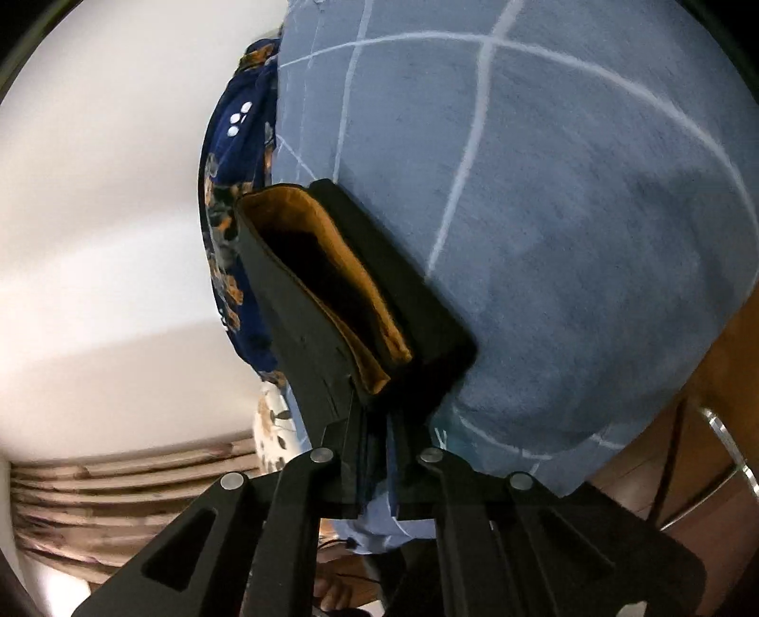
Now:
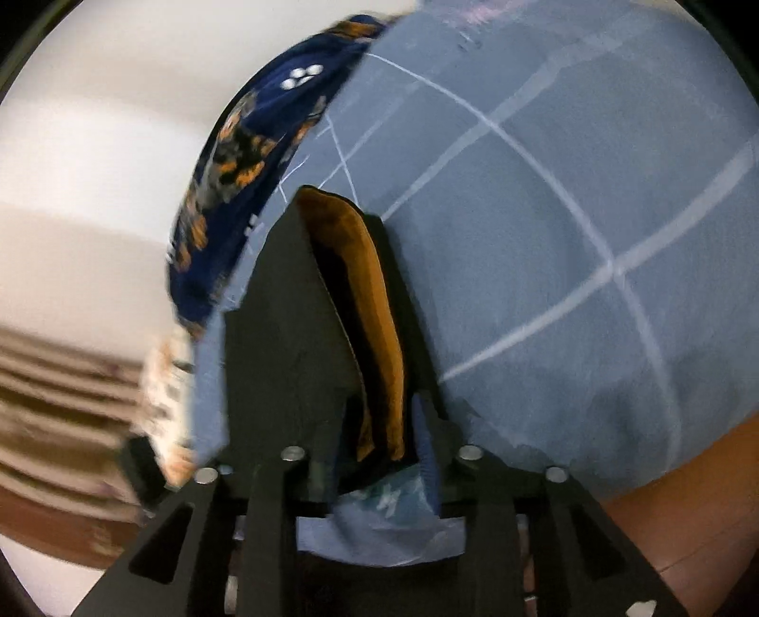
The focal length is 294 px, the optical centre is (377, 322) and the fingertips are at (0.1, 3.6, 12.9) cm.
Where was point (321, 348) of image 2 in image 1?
[306, 320]
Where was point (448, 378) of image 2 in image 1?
[430, 273]
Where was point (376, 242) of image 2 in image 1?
[321, 198]
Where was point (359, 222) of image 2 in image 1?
[300, 193]
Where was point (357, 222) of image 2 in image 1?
[299, 194]
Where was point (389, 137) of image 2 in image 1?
[312, 115]
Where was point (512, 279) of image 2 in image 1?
[429, 140]
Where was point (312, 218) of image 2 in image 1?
[267, 218]
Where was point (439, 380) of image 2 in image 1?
[425, 281]
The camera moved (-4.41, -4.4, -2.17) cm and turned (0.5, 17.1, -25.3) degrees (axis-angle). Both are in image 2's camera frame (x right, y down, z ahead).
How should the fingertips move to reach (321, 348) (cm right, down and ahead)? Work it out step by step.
Match in image 1: (306, 320)
Lens distortion: small
Corrected for the turn = (306, 320) rotated by (-0.5, -17.1, 25.3) degrees = (214, 268)
Parallax in x = 214 - 321 = -107 px
Pixels from centre = 214 - 377 = -163 px
Depth = (focal length * move right - pixels from centre * move ahead) / parallax = (294 * (-4.41) - (-163) * (-2.17)) / (-107) = (-1296.54 - 353.71) / (-107) = -1650.25 / (-107) = 15.4 cm
Right of the camera = (x - centre x) * depth / focal length = (321 - 377) * 15.4 / 294 = -2.9 cm
Down from the camera = (y - centre y) * depth / focal length = (348 - 322) * 15.4 / 294 = 1.4 cm
From the fingertips = (right, down, depth) - fingertips = (-2.9, 1.4, 15.4) - (0.1, 3.6, 12.9) = (-3.0, -2.2, 2.5) cm
Is that point where the fingertips would close? no
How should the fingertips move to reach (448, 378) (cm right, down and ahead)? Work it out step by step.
Match in image 1: (430, 273)
Lens distortion: small
Corrected for the turn = (430, 273) rotated by (-0.5, -17.1, 25.3) degrees = (359, 284)
Parallax in y = 284 - 378 = -94 px
Pixels from centre = 284 - 322 = -38 px
Depth = (focal length * move down - pixels from centre * move ahead) / parallax = (294 * (-4.4) - (-38) * (-2.17)) / (-94) = (-1293.6 - 82.46) / (-94) = -1376.06 / (-94) = 14.6 cm
Right of the camera = (x - centre x) * depth / focal length = (448 - 377) * 14.6 / 294 = 3.5 cm
Down from the camera = (y - centre y) * depth / focal length = (378 - 322) * 14.6 / 294 = 2.8 cm
From the fingertips = (right, down, depth) - fingertips = (3.5, 2.8, 14.6) - (0.1, 3.6, 12.9) = (3.4, -0.8, 1.7) cm
Is that point where the fingertips would close? no
